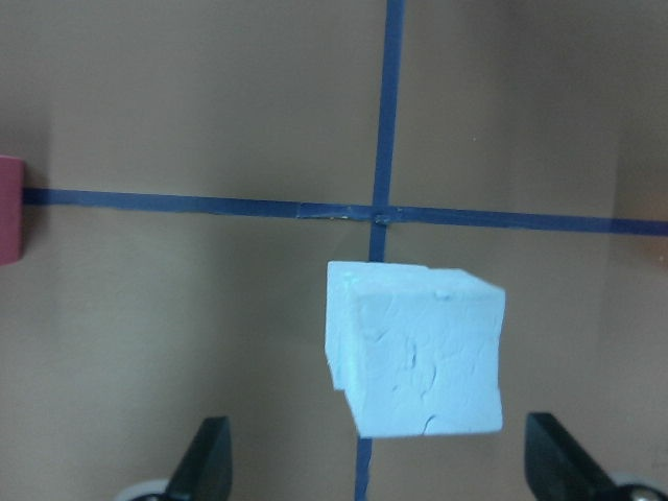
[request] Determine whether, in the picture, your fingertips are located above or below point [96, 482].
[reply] above
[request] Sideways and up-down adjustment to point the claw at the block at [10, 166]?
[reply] left by 20.8 cm / up by 9.5 cm
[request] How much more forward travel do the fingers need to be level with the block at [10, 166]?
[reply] around 13.9 cm
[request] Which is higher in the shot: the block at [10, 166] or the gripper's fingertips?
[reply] the block at [10, 166]
